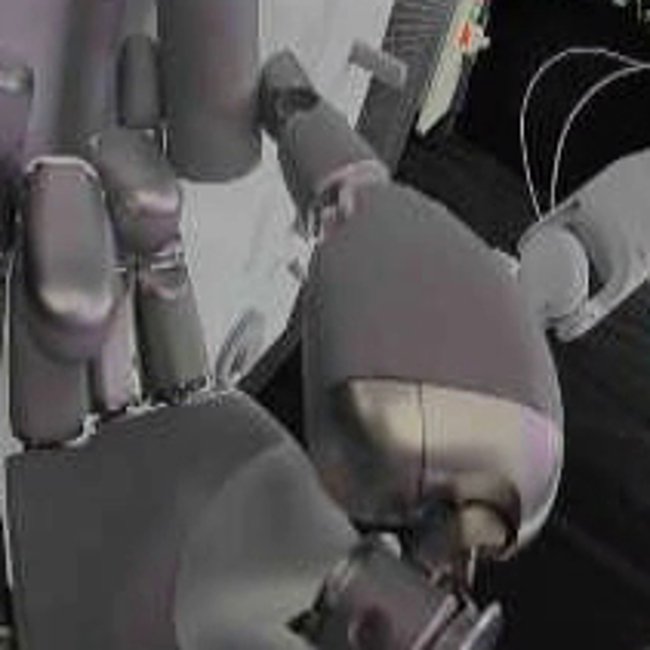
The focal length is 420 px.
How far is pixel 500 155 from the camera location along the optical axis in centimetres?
241.9

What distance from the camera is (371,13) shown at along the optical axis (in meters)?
0.290

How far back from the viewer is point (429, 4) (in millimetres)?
479

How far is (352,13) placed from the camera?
255 millimetres

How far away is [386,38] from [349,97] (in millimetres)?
98

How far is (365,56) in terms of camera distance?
26.5 centimetres

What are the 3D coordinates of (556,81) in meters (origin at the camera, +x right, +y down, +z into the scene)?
(1.494, -1.053, 2.212)

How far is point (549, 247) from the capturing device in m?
0.436

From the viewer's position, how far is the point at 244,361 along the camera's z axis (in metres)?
0.363

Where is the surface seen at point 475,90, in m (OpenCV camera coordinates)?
(0.992, -1.080, 2.345)

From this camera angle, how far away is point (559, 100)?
7.364 feet

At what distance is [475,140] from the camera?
2.455 meters

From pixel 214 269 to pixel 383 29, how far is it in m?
0.241

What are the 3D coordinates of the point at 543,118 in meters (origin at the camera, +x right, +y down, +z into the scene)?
(1.398, -0.894, 2.287)

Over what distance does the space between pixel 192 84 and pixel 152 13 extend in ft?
0.123
